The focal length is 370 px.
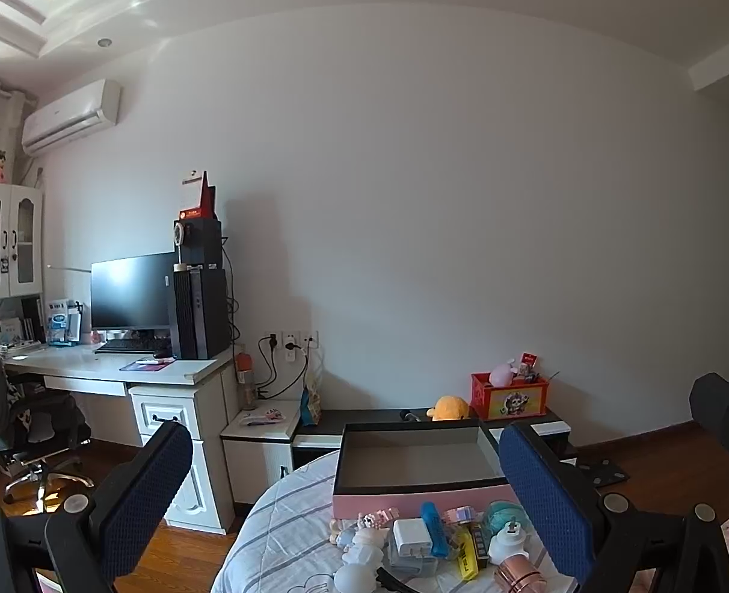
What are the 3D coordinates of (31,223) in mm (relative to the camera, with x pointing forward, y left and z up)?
(1608, 2098, 512)

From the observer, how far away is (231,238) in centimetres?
168.4

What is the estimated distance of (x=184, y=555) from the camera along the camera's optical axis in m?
1.058

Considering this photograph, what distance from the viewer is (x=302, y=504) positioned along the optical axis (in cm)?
50.4

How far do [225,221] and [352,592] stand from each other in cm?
166.9

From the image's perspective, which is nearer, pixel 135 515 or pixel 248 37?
pixel 135 515

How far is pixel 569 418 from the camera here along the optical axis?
1.705 metres

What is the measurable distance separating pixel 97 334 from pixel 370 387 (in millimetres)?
1536

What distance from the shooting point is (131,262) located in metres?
1.534

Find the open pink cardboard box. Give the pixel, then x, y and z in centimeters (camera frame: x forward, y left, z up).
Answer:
(417, 495), at (46.9, -7.9, -28.0)

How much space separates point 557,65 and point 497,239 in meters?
1.171

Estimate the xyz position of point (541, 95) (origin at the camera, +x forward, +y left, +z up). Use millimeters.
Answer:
(1632, -967, 1095)

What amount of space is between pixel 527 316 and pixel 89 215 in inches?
96.70

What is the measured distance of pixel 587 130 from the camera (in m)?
1.637

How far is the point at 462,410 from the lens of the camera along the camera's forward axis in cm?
142.9

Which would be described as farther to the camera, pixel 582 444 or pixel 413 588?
pixel 582 444

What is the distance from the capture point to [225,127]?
166.3 cm

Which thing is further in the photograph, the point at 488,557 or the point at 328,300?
the point at 328,300
